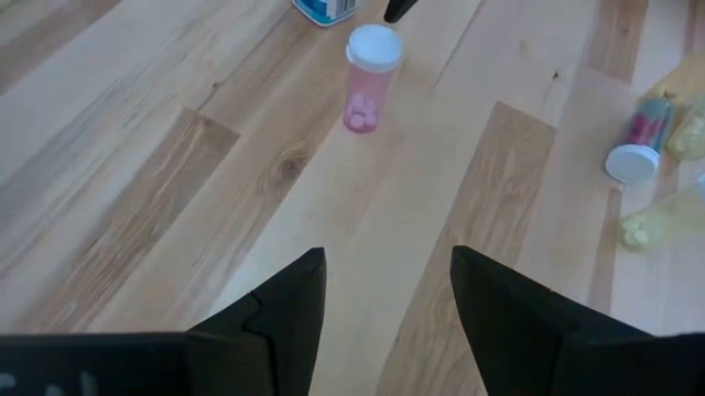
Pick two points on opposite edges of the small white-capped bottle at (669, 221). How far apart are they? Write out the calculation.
Real span: about 2.7 cm
Opposite edges: (658, 200), (679, 239)
Span in pixels = sqrt((679 - 658)^2 + (239 - 200)^2) = 44 px
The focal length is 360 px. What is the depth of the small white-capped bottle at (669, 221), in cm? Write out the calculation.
Depth = focal length * real span / span in pixels = 360 * 2.7 / 44 = 22.1 cm
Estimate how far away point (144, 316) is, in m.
0.17
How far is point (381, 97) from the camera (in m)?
0.20
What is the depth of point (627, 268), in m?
0.21
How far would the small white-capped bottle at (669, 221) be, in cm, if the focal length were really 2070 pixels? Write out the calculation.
Depth = focal length * real span / span in pixels = 2070 * 2.7 / 44 = 127.0 cm
